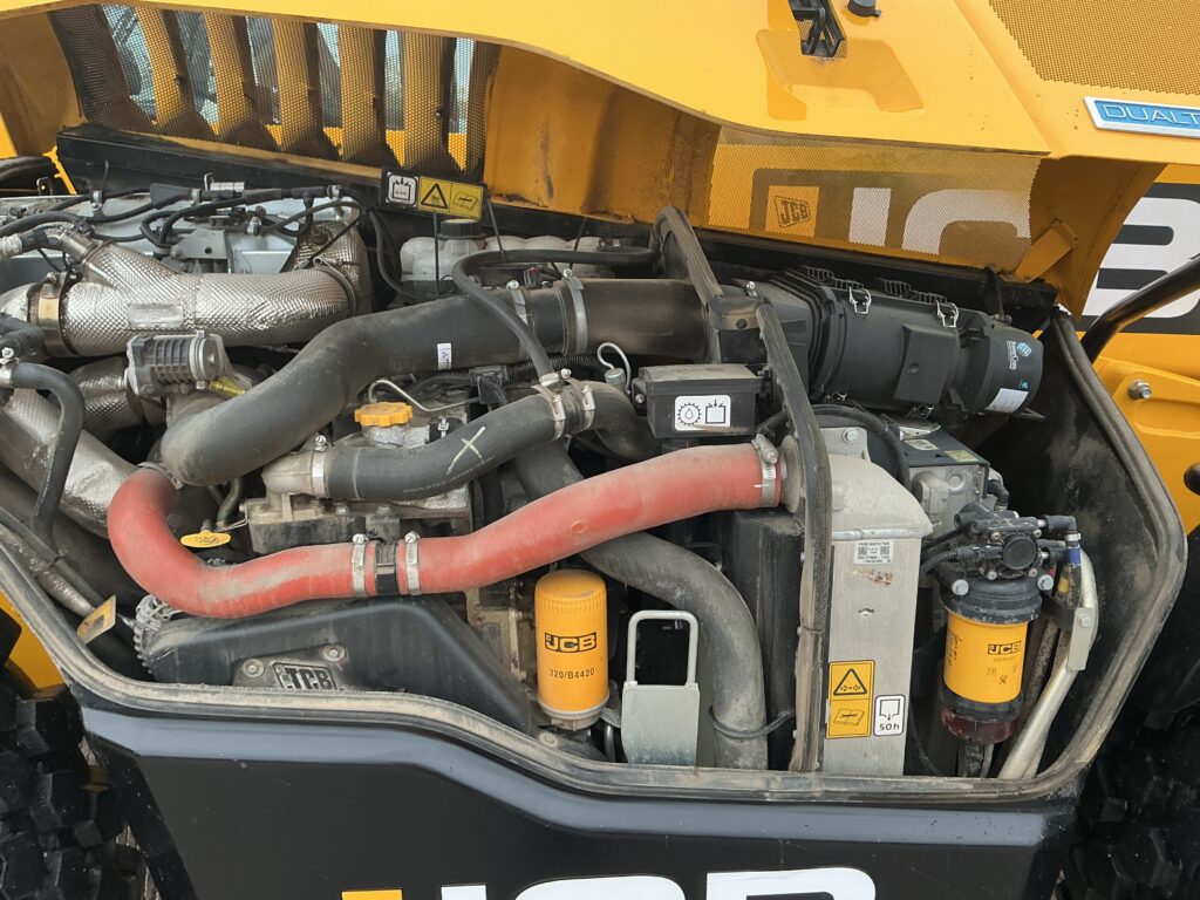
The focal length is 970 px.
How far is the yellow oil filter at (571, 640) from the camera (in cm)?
127.5
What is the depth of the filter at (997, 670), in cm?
110.0
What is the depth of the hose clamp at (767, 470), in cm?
107.5
